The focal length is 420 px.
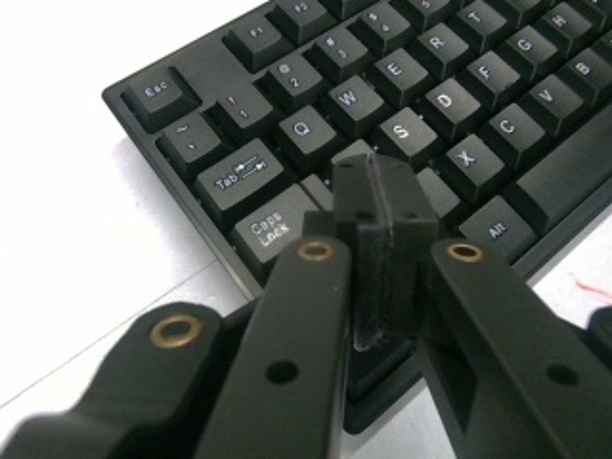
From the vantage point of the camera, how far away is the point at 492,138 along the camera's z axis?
0.124 metres

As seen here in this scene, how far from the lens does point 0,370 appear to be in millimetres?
122

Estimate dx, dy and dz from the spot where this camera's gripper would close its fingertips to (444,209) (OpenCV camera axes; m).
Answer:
(0.026, -0.001, 0.007)

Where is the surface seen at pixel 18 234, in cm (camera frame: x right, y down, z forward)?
(-9.1, 0.2, 13.8)

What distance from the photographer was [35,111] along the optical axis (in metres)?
0.156

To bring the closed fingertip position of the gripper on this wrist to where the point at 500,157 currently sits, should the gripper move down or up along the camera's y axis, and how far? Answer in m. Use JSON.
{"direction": "up", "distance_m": 0.018}

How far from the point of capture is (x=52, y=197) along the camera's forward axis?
0.468ft

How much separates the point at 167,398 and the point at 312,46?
120 mm

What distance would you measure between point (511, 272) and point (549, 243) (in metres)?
0.056

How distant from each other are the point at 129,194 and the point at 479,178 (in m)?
0.111

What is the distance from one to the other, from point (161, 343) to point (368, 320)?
4.2cm

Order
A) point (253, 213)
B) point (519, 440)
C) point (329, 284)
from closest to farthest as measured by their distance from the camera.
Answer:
point (519, 440)
point (329, 284)
point (253, 213)

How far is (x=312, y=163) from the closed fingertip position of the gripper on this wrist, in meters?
0.024

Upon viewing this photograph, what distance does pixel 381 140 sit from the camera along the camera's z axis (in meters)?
0.124

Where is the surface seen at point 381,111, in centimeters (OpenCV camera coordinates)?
(2.4, -3.7, 12.7)

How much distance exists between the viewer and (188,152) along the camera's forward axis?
12.3 cm

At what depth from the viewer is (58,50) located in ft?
0.548

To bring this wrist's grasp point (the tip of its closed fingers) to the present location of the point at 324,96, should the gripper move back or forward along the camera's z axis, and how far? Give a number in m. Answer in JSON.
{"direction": "forward", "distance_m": 0.026}

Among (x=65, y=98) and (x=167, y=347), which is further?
(x=65, y=98)

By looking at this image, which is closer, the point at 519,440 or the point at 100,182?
the point at 519,440

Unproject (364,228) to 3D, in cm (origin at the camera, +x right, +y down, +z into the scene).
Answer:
(1.2, 0.0, 8.1)

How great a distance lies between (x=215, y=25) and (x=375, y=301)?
0.452 feet

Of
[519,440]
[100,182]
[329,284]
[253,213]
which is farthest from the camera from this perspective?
[100,182]

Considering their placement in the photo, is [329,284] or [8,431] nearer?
[329,284]

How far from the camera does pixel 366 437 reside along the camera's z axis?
11.0 cm

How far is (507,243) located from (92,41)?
0.169m

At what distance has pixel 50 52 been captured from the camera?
167 millimetres
